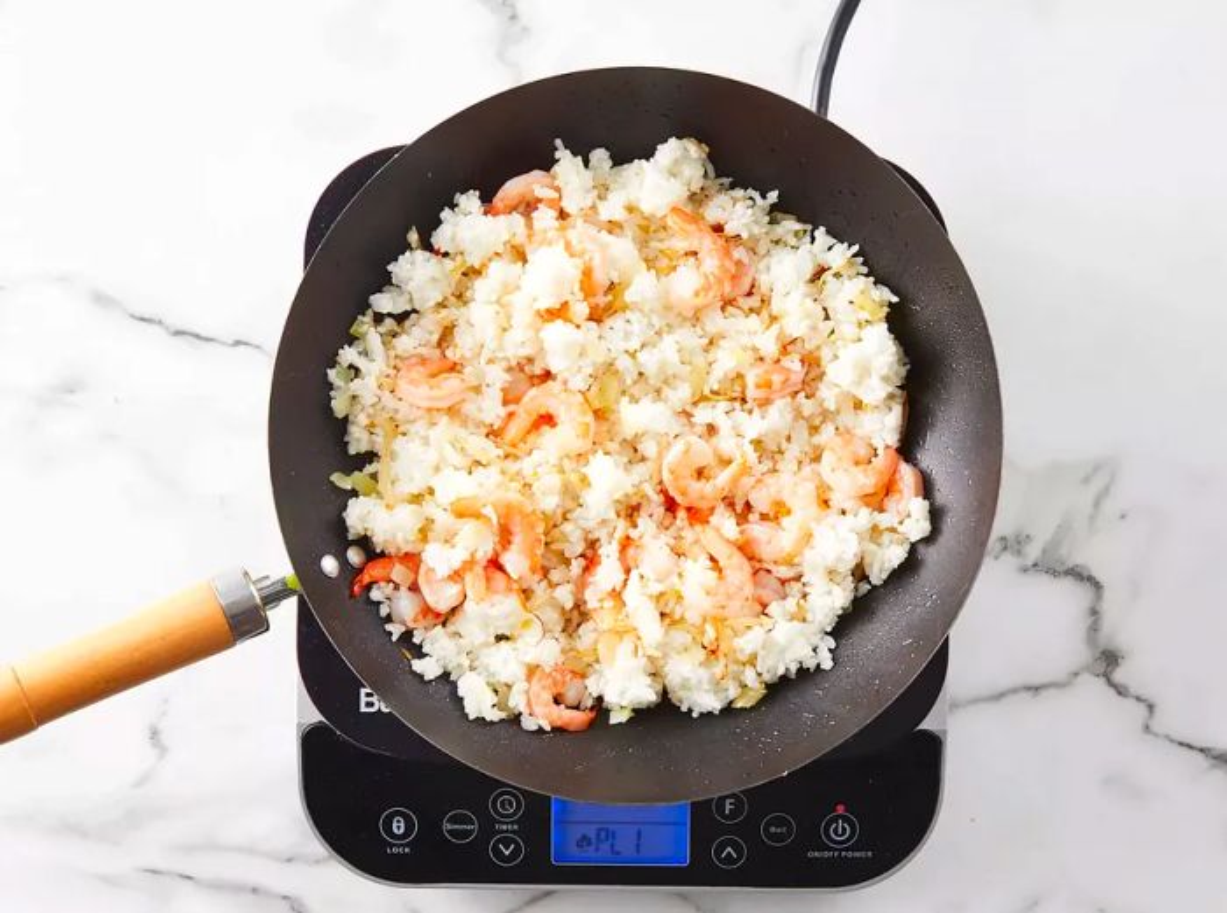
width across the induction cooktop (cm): 30.2
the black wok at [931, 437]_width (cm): 32.9
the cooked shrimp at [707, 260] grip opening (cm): 4.6
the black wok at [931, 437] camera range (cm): 99.3
